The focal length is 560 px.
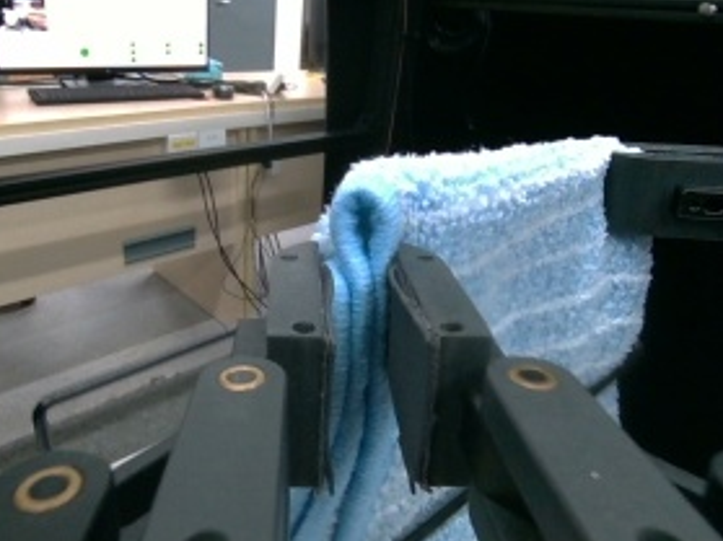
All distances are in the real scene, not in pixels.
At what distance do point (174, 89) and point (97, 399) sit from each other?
0.875m

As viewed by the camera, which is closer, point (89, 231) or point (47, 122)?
point (47, 122)

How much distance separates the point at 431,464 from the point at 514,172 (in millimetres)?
86

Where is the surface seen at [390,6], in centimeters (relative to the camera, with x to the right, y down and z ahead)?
(6.1, -59.5, 126.6)

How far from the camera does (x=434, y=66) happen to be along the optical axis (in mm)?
1388

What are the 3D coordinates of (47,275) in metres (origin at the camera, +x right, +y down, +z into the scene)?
(-0.752, 0.013, 1.269)

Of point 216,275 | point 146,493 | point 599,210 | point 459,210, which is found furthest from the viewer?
point 216,275

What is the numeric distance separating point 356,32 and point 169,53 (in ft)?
2.086

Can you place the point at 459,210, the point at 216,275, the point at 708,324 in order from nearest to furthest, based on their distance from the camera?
1. the point at 459,210
2. the point at 708,324
3. the point at 216,275

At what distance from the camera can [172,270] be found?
6.531 ft

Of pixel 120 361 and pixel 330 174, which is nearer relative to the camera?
pixel 330 174

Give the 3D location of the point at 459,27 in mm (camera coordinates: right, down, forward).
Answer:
(226, -569, 1333)

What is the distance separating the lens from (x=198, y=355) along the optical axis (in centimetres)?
166.1

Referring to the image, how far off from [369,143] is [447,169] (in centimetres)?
130.4

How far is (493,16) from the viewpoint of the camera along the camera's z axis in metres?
1.290

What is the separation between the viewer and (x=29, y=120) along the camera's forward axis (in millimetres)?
1119

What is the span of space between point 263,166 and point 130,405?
0.744 meters

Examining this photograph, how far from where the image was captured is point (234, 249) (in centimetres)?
163.4

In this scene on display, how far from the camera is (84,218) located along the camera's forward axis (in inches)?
50.48

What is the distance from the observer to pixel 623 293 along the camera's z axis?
191 millimetres

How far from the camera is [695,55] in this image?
40.74 inches

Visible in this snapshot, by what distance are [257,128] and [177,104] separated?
226 millimetres
